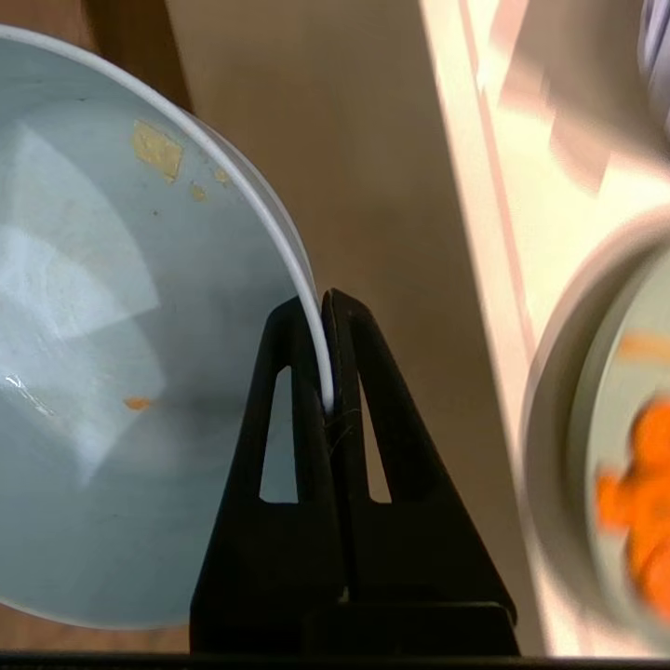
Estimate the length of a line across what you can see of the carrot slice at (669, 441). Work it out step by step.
Physical size ≈ 3.2 cm
Opposite edges: (669, 397), (669, 472)
Size in the image = 472 − 397 = 75 px
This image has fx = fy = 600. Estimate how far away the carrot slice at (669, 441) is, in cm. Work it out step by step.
Distance from the camera = focal length × physical size ÷ size in the image = 600 × 3.2 ÷ 75 = 25.6 cm
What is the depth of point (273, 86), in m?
0.331
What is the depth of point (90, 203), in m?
0.147
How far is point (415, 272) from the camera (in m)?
0.262
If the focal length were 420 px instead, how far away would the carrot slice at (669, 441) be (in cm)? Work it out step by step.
Distance from the camera = focal length × physical size ÷ size in the image = 420 × 3.2 ÷ 75 = 17.9 cm
